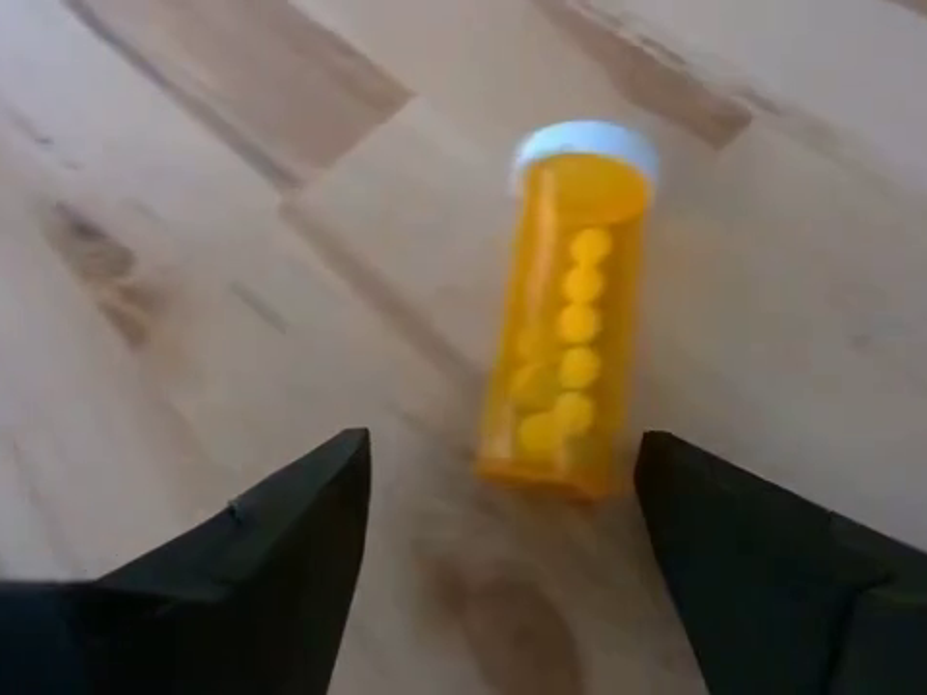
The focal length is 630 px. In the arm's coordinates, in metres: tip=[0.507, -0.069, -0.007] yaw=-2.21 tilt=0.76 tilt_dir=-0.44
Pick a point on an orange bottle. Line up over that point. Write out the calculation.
Orange bottle: at (574, 307)
Spot straight below the gripper: (519, 461)
Error right in the picture ≈ 0.012 m
Error up in the picture ≈ 0.024 m
Picture right, in the arm's axes = (cos(yaw), sin(yaw)) = (cos(-2.21), sin(-2.21)) = (-0.597, -0.803)
Picture up, in the arm's axes = (-sin(yaw), cos(yaw)) = (0.803, -0.597)
Move = error right × picture right + error up × picture up = 0.012 × (-0.597, -0.803) + 0.024 × (0.803, -0.597) = (0.012, -0.024) m
Goal = tip + move = (0.507, -0.069) + (0.012, -0.024) = (0.519, -0.093) m
Distance to move = √(0.012² + (-0.024)²) = 0.027 m
Already lined up (within 0.02 m)? 0.027 ≥ 0.02, so no
